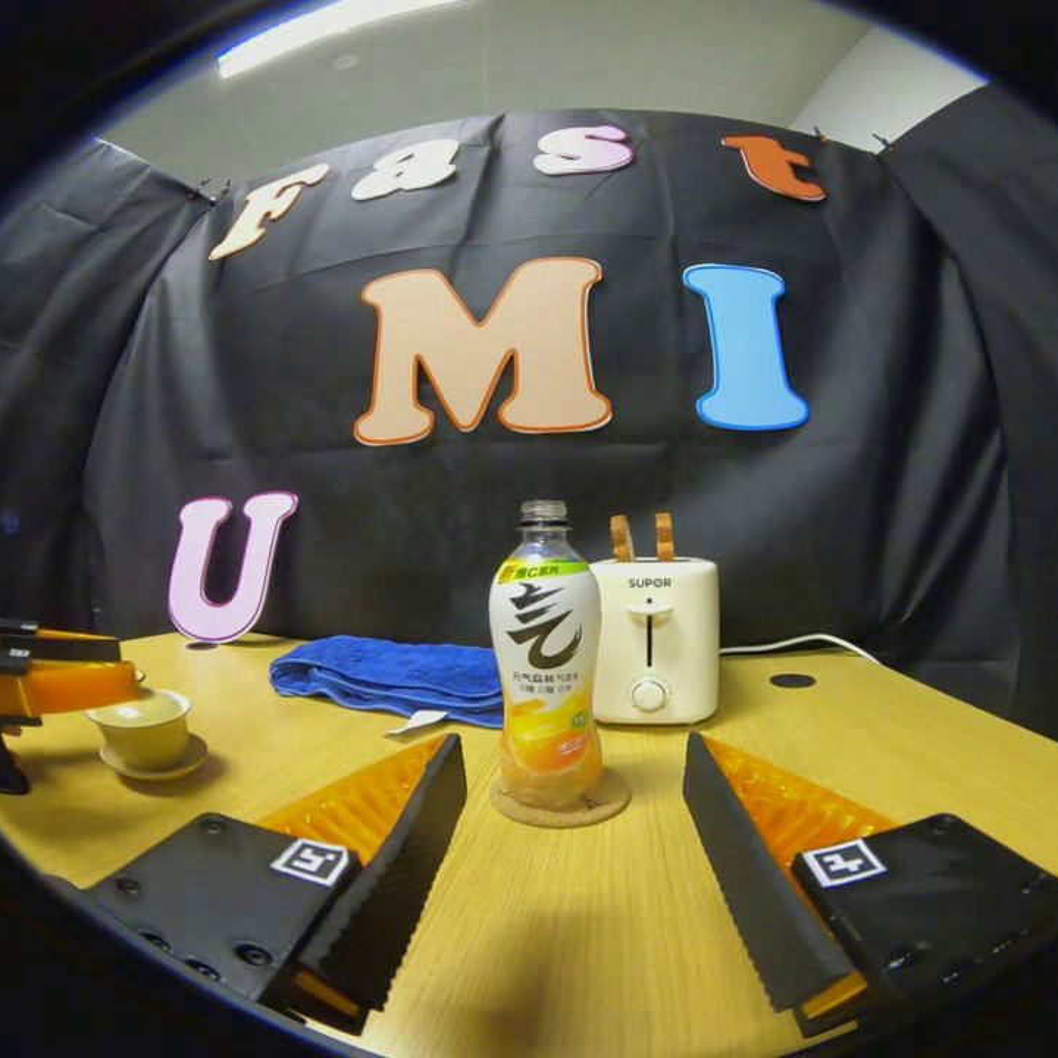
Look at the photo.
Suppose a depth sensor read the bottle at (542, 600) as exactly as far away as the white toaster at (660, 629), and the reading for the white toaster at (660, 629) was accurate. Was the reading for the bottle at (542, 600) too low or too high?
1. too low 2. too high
2
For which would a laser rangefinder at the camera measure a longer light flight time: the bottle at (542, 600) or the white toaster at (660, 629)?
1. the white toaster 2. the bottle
1
